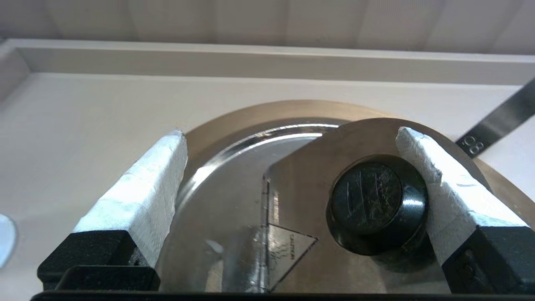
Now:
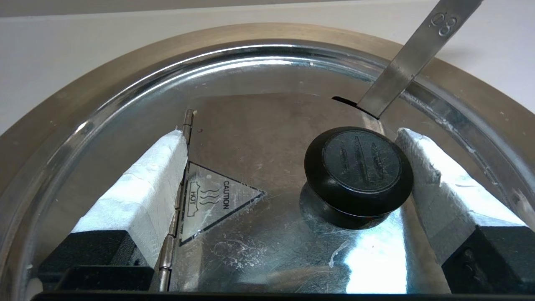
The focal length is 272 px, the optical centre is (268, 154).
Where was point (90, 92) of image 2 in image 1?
[195, 154]
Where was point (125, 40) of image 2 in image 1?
[212, 100]
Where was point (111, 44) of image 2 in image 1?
[201, 104]
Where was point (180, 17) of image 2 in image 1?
[256, 83]
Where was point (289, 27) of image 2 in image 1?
[352, 109]
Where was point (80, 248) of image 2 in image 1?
on the gripper
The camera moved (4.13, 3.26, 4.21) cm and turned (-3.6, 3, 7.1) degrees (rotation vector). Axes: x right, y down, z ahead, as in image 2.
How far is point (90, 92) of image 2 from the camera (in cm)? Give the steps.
Match in image 1: (195, 154)
Lens distortion: small
Without the rotation = (195, 154) rotated by (3.6, -3, -7.1) degrees = (179, 147)
Disparity in x = 179 − 90 = 89 px
Pixels from centre = 179 − 268 = -89 px
Depth = (focal length × move right − pixels from centre × move ahead) / disparity = (272 × 4.13 − (-89) × 4.21) / 89 = (1123.36 − (-374.69)) / 89 = 1498.05 / 89 = 16.8 cm
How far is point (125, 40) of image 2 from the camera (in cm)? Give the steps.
Match in image 1: (212, 100)
Lens distortion: small
Without the rotation = (212, 100) rotated by (3.6, -3, -7.1) degrees = (189, 90)
Disparity in x = 189 − 125 = 64 px
Pixels from centre = 189 − 268 = -79 px
Depth = (focal length × move right − pixels from centre × move ahead) / disparity = (272 × 4.13 − (-79) × 4.21) / 64 = (1123.36 − (-332.59)) / 64 = 1455.95 / 64 = 22.7 cm
